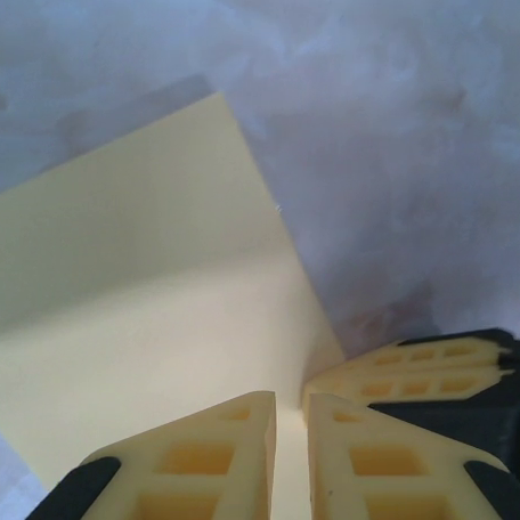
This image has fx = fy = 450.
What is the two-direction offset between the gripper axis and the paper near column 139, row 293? Left: 4.4cm, up: 0.5cm.
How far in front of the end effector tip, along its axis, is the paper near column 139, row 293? Approximately 3.9cm.
